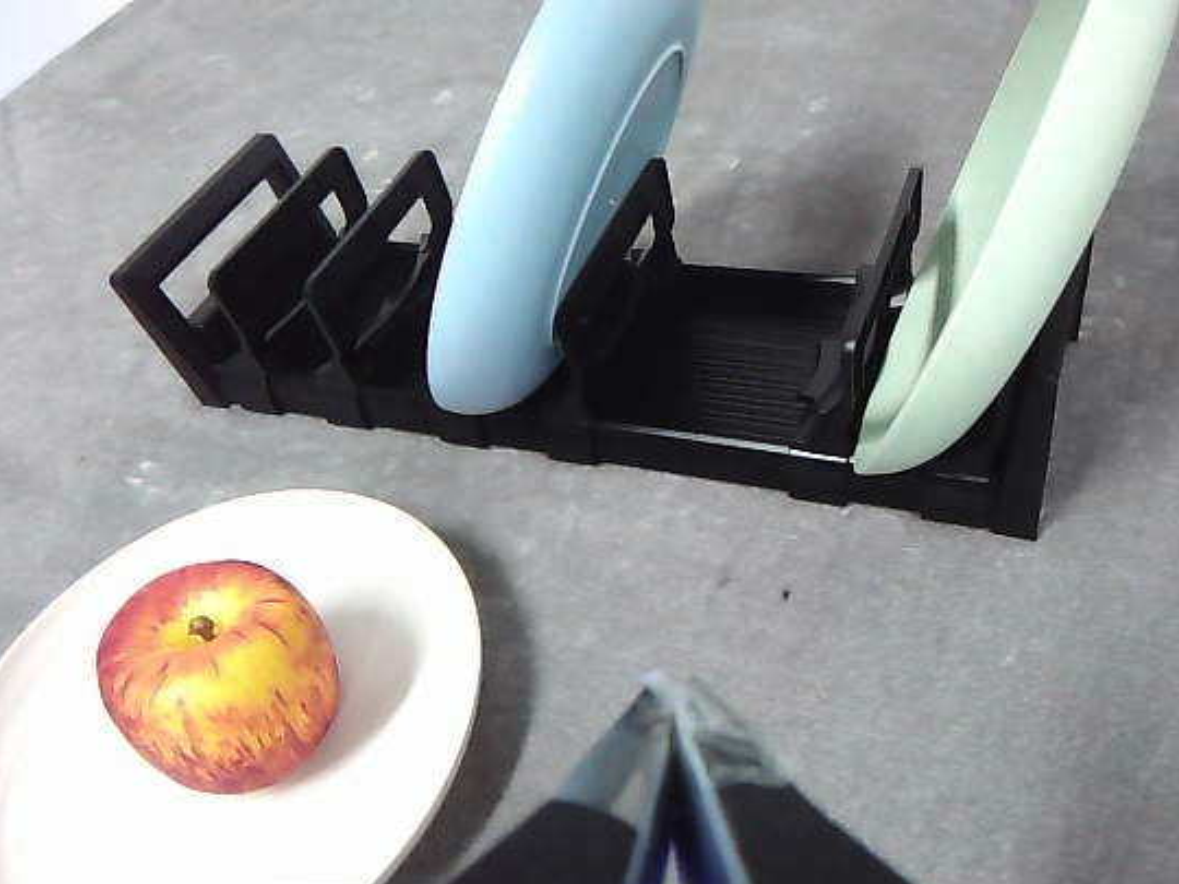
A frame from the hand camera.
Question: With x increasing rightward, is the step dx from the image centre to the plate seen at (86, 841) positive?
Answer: no

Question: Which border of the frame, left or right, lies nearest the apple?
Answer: left

